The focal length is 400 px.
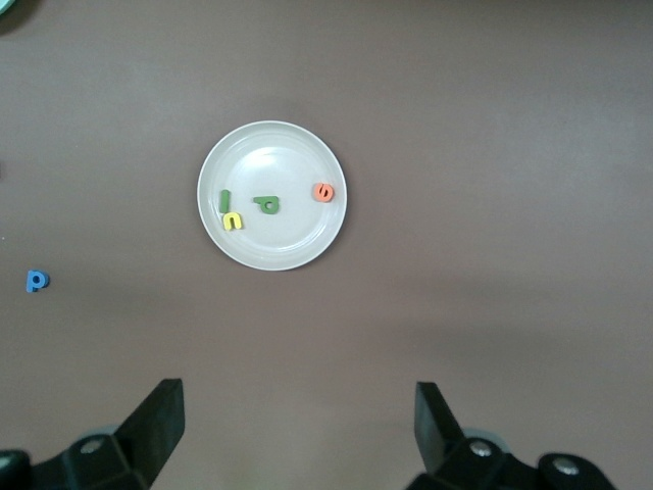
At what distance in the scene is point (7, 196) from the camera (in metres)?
0.550

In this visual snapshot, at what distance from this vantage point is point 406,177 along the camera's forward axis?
54.5 centimetres

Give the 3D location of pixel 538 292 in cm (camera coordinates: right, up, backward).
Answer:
(30.5, -6.7, -57.2)

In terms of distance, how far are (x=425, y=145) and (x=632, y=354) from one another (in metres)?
0.444

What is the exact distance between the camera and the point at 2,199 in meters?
0.550

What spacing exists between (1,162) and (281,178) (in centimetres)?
38.9

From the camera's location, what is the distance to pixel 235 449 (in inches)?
24.29

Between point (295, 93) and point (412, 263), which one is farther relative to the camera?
point (412, 263)

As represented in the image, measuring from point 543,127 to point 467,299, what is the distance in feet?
0.851

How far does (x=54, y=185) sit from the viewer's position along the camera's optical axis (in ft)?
1.795

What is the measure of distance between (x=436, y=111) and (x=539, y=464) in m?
0.500

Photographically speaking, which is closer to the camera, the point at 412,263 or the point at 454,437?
the point at 454,437

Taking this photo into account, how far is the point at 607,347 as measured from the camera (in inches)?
23.06

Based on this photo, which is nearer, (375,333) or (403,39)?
(403,39)

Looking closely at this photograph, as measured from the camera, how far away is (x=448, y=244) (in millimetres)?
561

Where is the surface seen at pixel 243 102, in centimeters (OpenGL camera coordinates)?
(-11.5, 19.3, -52.8)

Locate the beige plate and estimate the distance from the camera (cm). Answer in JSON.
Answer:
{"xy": [277, 246], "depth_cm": 55.6}

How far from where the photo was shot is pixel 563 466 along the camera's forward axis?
0.310ft
